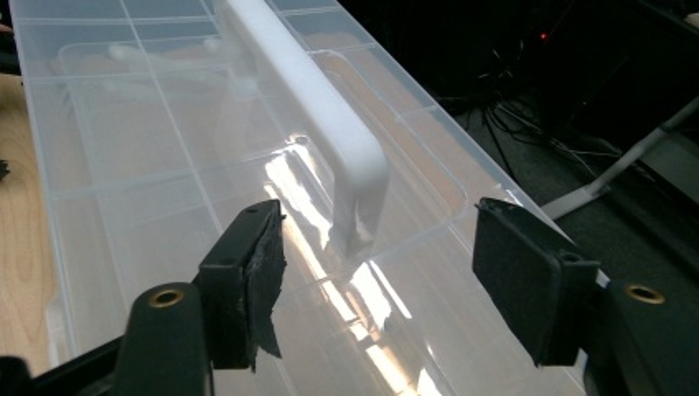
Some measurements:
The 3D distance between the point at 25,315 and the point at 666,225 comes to 201 cm.
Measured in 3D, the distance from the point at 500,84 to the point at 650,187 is 83 cm.
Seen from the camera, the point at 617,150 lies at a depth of 168 cm.
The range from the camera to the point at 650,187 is 164 cm.
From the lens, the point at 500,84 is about 170 cm away.
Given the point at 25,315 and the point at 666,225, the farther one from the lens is the point at 666,225.
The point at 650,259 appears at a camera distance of 136 cm.
